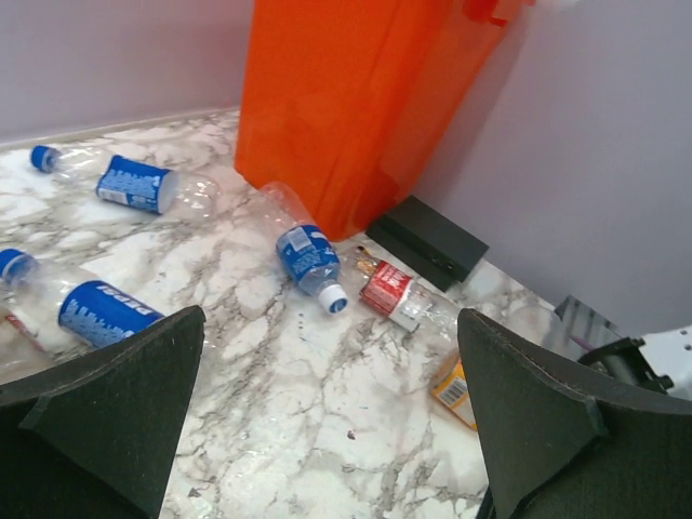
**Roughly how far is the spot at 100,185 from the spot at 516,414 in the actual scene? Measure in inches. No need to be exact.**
~22 in

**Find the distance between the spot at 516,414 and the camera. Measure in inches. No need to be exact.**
~4 in

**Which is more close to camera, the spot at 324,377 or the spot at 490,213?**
the spot at 324,377

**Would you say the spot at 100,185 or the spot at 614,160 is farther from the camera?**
the spot at 614,160

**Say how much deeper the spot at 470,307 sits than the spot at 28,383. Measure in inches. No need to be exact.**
~22 in

